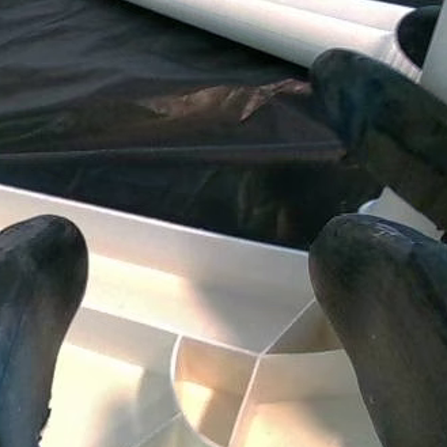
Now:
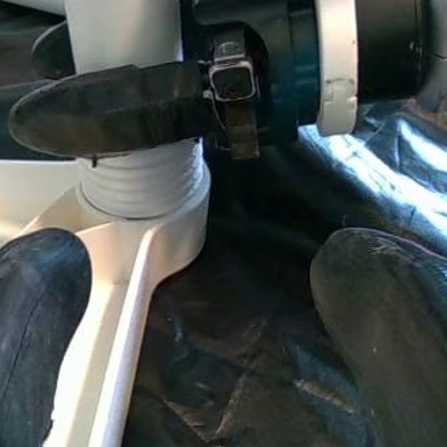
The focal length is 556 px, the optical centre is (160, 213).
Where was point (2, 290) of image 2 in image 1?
on the gripper
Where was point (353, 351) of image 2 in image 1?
on the gripper
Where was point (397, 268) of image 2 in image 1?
on the gripper
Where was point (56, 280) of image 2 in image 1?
on the gripper
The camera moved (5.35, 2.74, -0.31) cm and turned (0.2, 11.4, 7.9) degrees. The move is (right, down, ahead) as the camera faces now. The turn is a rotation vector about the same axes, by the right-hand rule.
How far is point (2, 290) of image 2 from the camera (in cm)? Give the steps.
Same point in image 1: it moves with the camera, so can't triangulate
Depth ≈ 7.4 cm
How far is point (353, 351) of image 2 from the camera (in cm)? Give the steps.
Same point in image 1: it moves with the camera, so can't triangulate
Depth ≈ 8.9 cm
